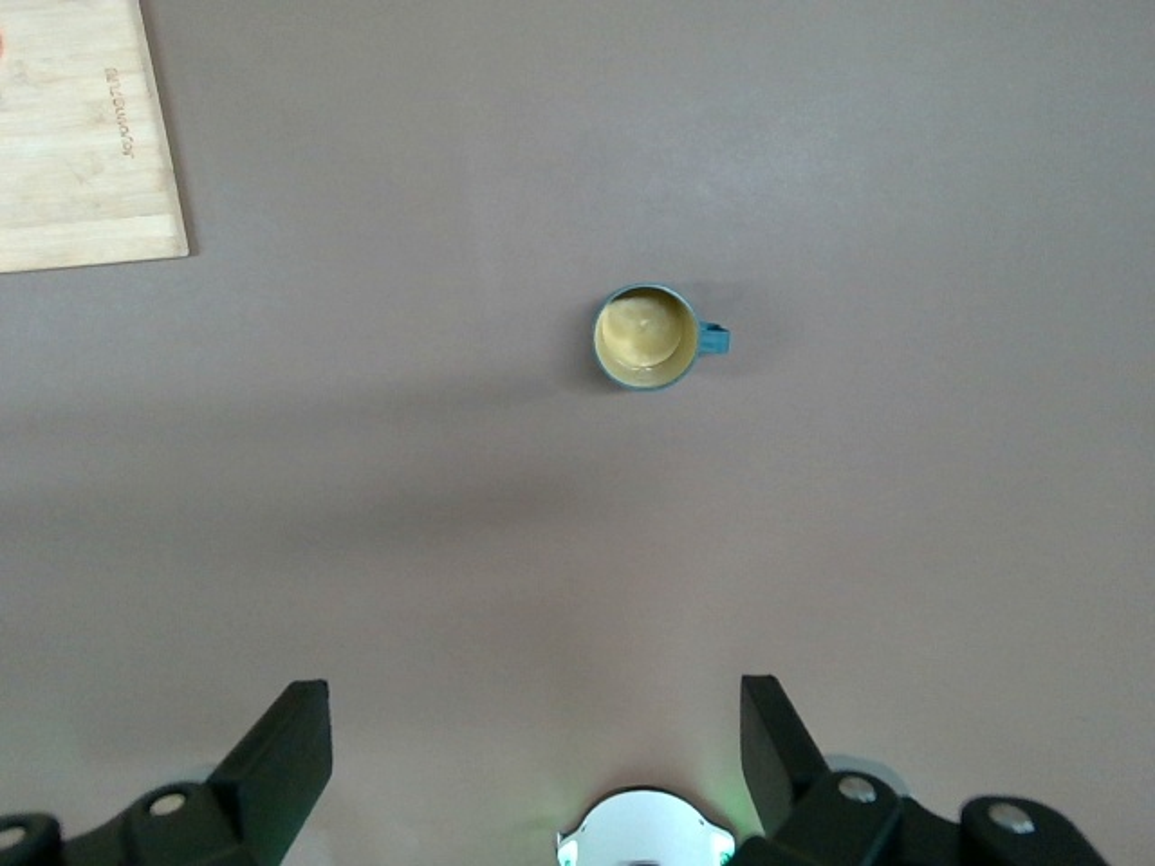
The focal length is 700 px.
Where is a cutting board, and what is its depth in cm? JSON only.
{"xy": [85, 163], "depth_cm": 60.6}
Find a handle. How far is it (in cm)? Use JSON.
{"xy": [711, 338], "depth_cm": 59.4}
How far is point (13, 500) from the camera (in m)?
0.696
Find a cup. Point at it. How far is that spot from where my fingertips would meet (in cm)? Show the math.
Where the fingertips would meet: at (536, 690), depth ≈ 16.4 cm
Cup: at (652, 334), depth ≈ 61.2 cm
Ahead = object depth - fingertip depth = 61.2 - 16.4 = 44.8 cm
Right of the fingertips ≈ 7.2 cm
Down from the fingertips ≈ -14.8 cm
Total distance = sqrt(ahead^2 + right^2 + down^2) = sqrt(44.8^2 + 7.2^2 + (-14.8)^2) = 47.7 cm
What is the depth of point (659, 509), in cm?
65.3
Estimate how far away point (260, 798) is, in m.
0.118
